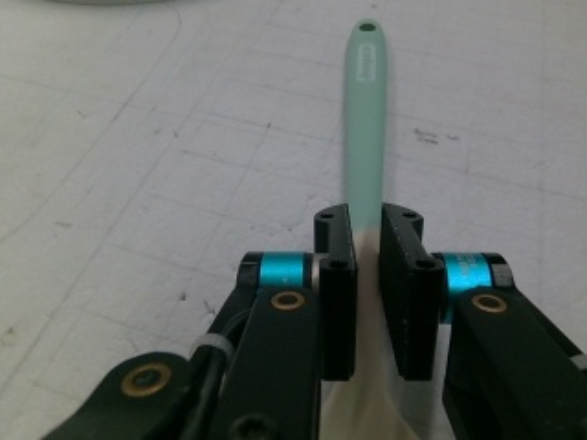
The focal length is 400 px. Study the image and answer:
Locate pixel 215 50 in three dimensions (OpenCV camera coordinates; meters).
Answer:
(-0.033, -0.072, 0.171)

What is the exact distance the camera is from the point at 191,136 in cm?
14.5

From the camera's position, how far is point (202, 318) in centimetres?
10.9

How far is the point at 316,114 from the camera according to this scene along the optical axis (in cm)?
14.8

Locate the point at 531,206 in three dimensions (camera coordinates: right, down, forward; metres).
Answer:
(0.076, -0.004, 0.121)

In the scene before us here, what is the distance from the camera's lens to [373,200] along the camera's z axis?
0.107 meters

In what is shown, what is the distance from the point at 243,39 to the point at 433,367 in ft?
0.504

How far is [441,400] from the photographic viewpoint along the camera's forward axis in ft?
0.263

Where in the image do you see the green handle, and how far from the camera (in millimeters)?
(364, 110), 143 millimeters

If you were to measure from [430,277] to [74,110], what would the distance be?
0.476 feet

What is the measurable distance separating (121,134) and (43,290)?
0.195ft

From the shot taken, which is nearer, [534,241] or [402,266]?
[402,266]

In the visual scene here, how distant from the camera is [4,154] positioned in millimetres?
145

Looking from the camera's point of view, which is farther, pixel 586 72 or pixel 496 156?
pixel 586 72

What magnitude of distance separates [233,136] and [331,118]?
0.036 m

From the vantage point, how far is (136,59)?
0.170 metres

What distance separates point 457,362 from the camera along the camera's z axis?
0.067 metres

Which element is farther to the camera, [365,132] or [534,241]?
[365,132]
